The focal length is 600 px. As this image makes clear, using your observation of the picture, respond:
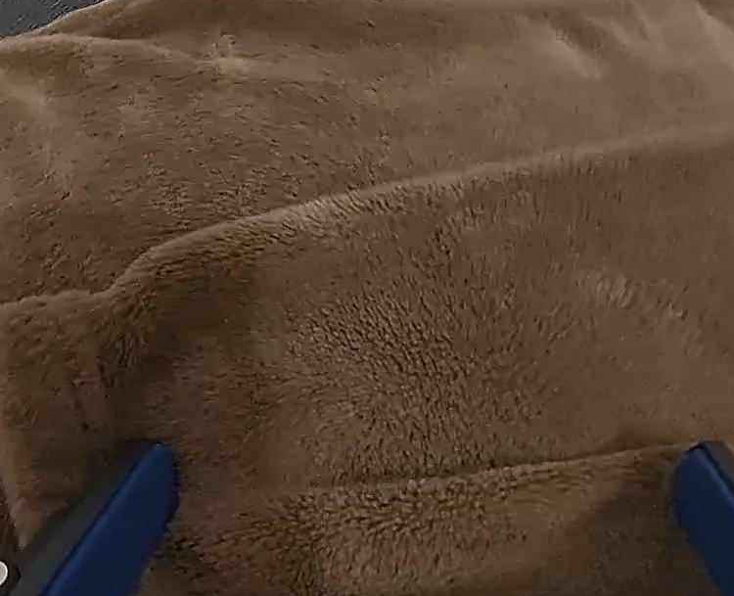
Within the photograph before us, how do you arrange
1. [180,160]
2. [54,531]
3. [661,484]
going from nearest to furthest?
[54,531], [661,484], [180,160]

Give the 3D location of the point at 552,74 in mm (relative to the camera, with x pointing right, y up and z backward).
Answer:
(61, 74, -184)

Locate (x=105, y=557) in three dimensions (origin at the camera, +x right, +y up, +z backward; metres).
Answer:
(-0.041, -0.040, -0.081)

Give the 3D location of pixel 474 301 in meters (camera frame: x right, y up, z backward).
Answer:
(0.024, -0.001, -0.134)

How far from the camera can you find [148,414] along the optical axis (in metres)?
0.117

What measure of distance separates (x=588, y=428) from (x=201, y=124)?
0.422 ft

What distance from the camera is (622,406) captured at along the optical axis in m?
0.121

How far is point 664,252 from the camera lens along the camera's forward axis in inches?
5.67

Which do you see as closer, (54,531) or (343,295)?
(54,531)

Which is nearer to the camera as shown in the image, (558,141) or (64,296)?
(64,296)

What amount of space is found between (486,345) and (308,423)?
0.041 m

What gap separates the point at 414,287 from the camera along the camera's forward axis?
0.135m

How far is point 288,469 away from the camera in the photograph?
111 mm

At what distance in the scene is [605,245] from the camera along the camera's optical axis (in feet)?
0.473

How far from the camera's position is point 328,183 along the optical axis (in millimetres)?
152

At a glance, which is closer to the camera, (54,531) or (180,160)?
(54,531)

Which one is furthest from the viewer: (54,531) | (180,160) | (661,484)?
(180,160)

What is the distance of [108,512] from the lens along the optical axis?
0.085 m

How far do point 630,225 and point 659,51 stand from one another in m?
0.101

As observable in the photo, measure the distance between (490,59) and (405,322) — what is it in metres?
0.107

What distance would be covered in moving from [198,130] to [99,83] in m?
0.044

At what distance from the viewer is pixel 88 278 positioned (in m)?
0.132

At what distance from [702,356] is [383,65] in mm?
129
